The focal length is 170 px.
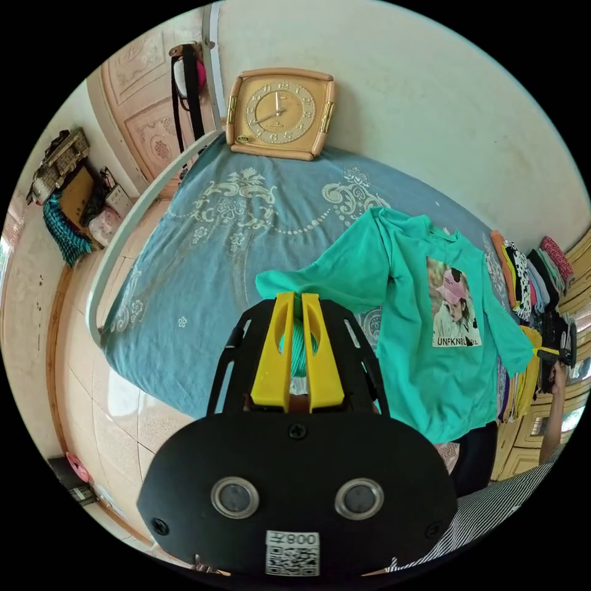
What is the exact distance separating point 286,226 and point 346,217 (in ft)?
0.680

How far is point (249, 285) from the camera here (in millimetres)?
438

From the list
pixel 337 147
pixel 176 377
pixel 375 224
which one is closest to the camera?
pixel 176 377

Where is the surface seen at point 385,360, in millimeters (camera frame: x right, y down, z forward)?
(220, 149, 387)

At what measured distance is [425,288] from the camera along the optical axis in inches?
18.35

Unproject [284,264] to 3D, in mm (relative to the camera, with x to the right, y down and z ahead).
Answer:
(-36, -99, 464)

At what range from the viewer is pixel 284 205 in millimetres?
523

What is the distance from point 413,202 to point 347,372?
2.806 feet

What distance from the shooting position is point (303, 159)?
0.603m

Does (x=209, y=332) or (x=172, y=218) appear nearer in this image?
(x=209, y=332)

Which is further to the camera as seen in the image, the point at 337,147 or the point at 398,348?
the point at 337,147

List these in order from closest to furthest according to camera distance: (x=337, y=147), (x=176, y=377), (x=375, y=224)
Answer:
(x=176, y=377) < (x=375, y=224) < (x=337, y=147)

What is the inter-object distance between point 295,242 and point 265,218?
0.134 m

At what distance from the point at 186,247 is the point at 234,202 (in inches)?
8.73

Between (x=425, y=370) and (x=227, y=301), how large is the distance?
570mm

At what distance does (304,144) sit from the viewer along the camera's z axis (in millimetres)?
566

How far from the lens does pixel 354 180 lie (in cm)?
59.3

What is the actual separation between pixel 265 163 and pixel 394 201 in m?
0.561

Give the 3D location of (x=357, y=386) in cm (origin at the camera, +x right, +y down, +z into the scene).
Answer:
(2.5, 3.6, 6.5)

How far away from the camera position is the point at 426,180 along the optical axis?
0.645m

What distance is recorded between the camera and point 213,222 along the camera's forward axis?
48.6 cm

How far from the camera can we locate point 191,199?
507mm
